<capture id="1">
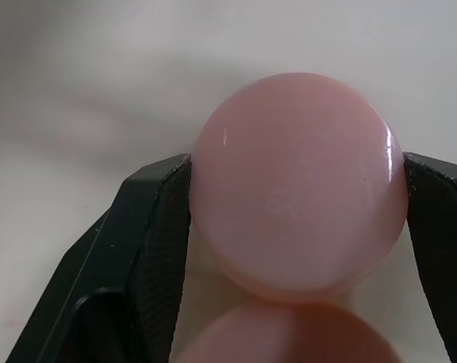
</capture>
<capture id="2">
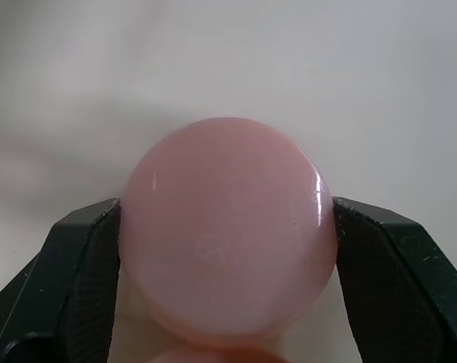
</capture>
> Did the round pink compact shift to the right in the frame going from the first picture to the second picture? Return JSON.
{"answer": "no"}
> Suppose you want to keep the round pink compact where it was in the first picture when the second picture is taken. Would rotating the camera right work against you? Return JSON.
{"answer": "yes"}
